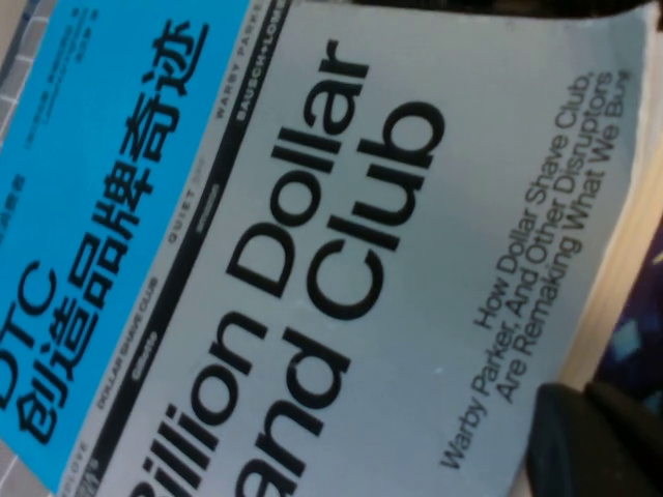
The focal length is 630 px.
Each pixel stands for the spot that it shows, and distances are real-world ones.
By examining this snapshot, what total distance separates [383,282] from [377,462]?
0.041 meters

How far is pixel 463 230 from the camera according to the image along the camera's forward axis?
142 millimetres

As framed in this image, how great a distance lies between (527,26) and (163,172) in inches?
4.44

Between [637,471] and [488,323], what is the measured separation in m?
0.053

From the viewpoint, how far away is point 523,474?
0.126 meters

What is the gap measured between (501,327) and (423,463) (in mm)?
34

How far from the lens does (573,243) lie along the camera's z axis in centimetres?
13.0

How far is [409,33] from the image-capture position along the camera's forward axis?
15.8 cm

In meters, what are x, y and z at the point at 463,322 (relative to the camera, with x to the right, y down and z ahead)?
(0.029, 0.013, 0.138)

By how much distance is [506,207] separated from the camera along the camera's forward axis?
138mm

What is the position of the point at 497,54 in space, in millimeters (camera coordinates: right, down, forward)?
(39, -48, 146)

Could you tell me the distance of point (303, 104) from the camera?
0.172m

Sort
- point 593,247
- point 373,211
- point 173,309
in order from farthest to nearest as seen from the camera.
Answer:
point 173,309, point 373,211, point 593,247

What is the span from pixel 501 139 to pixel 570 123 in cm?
1.4

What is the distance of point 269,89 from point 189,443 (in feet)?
0.330

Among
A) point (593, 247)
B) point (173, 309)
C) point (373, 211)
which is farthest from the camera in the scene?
point (173, 309)

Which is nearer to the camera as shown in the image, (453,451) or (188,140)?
(453,451)

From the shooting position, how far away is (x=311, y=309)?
0.158m

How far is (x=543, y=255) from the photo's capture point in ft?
0.434

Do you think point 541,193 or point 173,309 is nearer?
point 541,193

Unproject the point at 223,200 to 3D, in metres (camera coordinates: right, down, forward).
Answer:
(-0.031, -0.018, 0.181)

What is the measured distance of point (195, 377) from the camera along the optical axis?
0.173m

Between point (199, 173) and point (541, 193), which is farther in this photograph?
point (199, 173)
